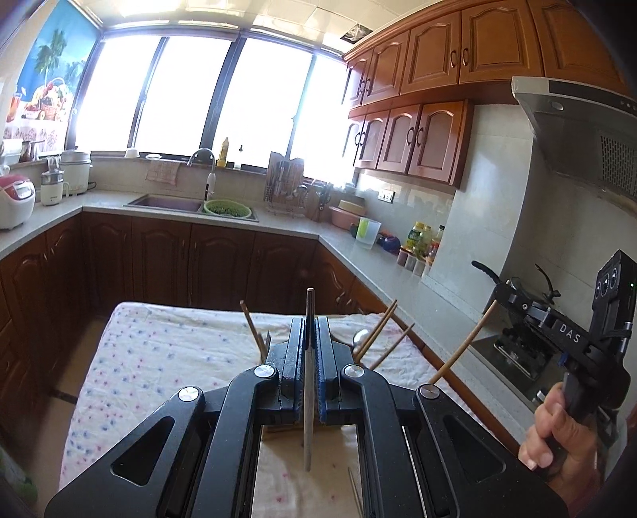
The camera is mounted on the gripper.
How far does pixel (248, 216) lie from the point of view of this shot?
Answer:
1.42 meters
How much farther from the viewer is pixel (369, 183) than pixel (138, 270)?
Answer:
0.81 meters
How do pixel (276, 199) and pixel (488, 359) compare, which is closer to the camera?
Answer:
Pixel (488, 359)
Which object has the greater depth, pixel (439, 305) or pixel (200, 73)?
Answer:
Pixel (200, 73)
